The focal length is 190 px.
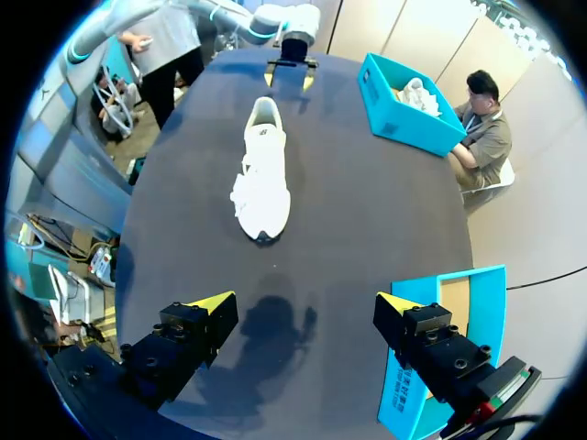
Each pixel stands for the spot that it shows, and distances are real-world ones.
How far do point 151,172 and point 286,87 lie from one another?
0.49 metres

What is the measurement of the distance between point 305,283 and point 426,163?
50.9 centimetres

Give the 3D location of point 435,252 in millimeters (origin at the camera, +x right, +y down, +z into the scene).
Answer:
(329, 69, 413)

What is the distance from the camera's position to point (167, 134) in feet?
1.34

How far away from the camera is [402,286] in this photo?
33.8cm

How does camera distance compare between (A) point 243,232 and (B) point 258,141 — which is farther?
(A) point 243,232

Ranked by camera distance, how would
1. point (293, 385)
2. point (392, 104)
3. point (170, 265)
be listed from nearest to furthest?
point (293, 385), point (170, 265), point (392, 104)

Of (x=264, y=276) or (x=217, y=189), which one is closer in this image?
(x=264, y=276)

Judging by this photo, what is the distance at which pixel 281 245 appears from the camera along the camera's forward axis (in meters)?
0.37

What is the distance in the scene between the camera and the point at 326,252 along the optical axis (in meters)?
0.38

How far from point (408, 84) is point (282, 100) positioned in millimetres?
500

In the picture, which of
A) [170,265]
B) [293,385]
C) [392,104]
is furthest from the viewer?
[392,104]

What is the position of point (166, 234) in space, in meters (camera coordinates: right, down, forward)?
(-0.300, 0.019, 0.334)

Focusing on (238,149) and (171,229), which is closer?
(171,229)

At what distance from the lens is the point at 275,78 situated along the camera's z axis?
0.54m

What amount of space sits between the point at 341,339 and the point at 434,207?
418mm

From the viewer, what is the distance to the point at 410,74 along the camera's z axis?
532mm

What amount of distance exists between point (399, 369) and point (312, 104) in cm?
71.5

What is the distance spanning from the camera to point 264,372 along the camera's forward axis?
0.28 metres

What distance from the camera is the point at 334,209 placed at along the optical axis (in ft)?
1.33

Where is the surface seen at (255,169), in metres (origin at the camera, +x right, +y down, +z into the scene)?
(-0.090, -0.099, 0.320)

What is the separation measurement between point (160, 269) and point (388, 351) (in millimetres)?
515

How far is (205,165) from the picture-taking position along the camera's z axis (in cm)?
39.5
